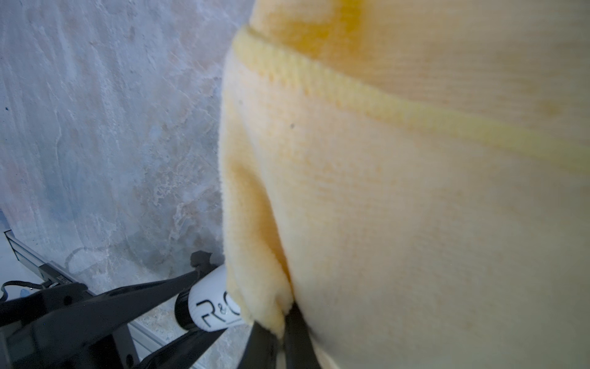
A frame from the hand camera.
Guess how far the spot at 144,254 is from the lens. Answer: Estimated at 19.4 centimetres.
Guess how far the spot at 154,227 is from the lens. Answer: Estimated at 17.3 centimetres.
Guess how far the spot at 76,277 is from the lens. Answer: Estimated at 31.3 centimetres.
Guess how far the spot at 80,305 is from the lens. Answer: Estimated at 10.1 centimetres.
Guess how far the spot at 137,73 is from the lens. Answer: Estimated at 12.9 centimetres.
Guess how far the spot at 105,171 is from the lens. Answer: Estimated at 18.2 centimetres.
